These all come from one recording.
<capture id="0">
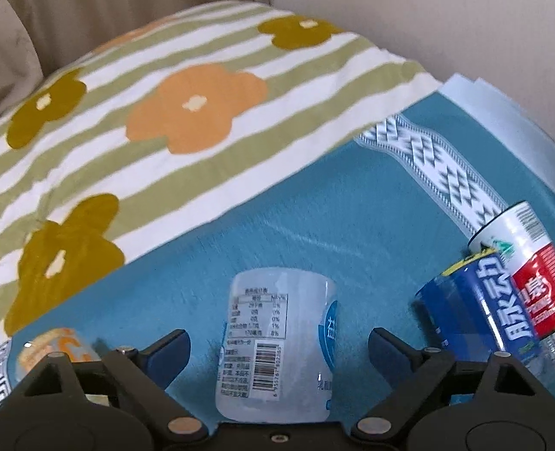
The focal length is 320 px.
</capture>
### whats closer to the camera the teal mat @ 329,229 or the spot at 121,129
The teal mat @ 329,229

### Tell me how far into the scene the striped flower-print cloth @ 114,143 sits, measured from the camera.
22.2 inches

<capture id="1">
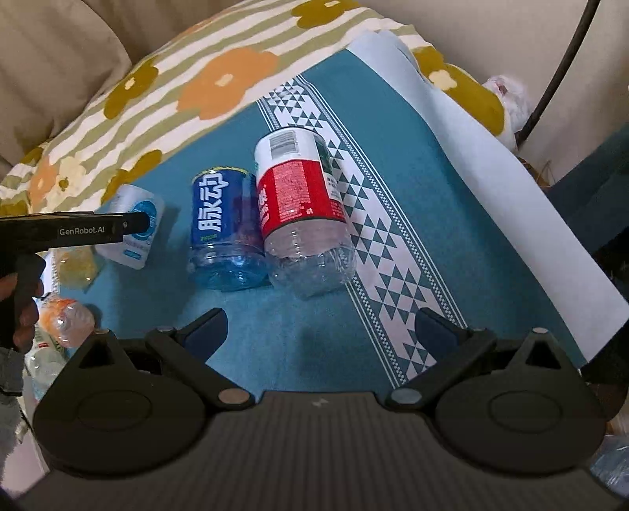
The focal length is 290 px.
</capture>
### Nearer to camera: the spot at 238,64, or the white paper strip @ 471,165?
The white paper strip @ 471,165

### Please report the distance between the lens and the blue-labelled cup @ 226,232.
7.9 inches

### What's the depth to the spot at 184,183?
12.2 inches

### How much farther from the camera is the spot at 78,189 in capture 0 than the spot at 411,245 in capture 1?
11.2 inches

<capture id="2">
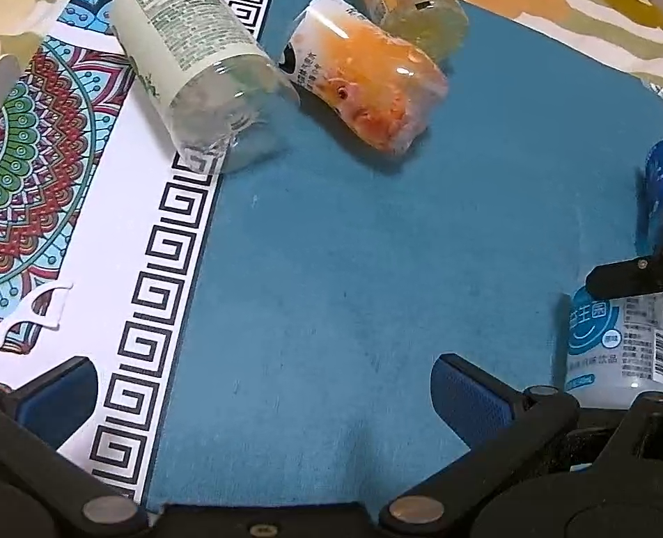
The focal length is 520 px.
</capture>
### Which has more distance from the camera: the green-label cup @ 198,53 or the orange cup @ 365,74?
The orange cup

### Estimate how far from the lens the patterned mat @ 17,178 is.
8.9 inches

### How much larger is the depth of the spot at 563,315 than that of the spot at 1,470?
9.0 inches

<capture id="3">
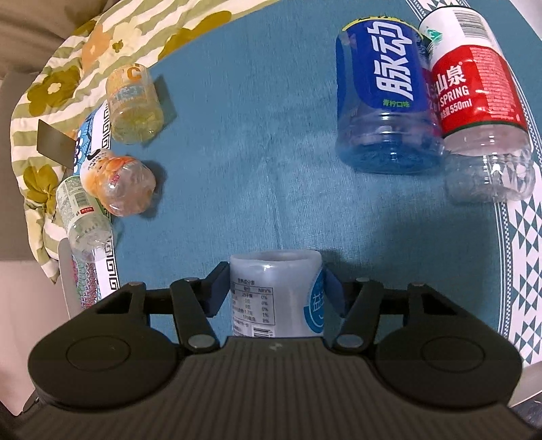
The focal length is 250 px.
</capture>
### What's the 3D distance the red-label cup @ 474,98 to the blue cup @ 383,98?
2.1 inches

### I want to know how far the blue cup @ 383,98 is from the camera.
4.3 inches

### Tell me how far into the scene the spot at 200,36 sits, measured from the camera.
9.6 inches

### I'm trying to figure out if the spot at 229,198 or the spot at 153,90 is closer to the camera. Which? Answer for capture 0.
The spot at 229,198

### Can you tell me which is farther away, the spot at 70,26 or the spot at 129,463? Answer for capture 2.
The spot at 70,26

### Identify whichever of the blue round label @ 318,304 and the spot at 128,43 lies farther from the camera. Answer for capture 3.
The spot at 128,43

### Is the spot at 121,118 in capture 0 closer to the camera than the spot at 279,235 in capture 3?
No

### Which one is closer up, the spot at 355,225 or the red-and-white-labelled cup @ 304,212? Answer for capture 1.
The red-and-white-labelled cup @ 304,212

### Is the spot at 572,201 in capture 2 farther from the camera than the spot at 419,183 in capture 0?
Yes

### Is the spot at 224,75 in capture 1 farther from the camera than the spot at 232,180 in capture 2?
Yes

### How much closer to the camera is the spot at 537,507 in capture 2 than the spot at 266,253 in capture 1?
5.7 inches

